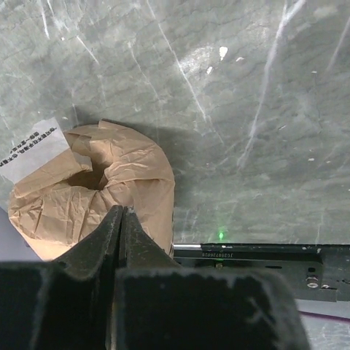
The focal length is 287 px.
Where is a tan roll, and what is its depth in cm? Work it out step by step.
Location: (94, 191)
Edge pixels: (12, 191), (174, 188)
Size in pixels = √((174 − 12)² + (191 − 188)²) = 162 px
Actual size ≈ 9.7 cm
Depth = focal length × actual size ÷ size in pixels = 287 × 9.7 ÷ 162 = 17.2 cm
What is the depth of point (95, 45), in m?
0.17
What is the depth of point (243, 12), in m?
0.14
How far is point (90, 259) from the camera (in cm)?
7.8
